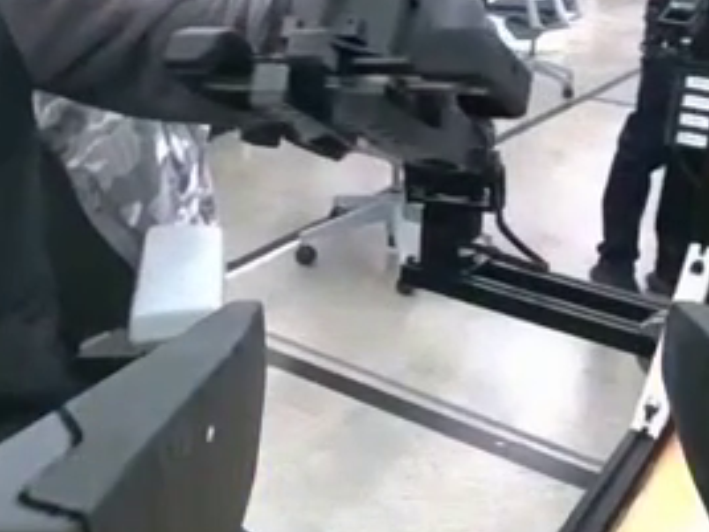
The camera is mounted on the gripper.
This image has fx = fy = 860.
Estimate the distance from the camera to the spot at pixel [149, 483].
0.070 metres

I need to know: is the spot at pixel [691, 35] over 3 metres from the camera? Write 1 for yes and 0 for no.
0

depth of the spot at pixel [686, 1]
1.824 metres

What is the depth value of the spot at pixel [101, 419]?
0.074 metres

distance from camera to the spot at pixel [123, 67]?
0.665 metres

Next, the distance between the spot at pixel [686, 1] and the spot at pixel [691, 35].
0.094 metres

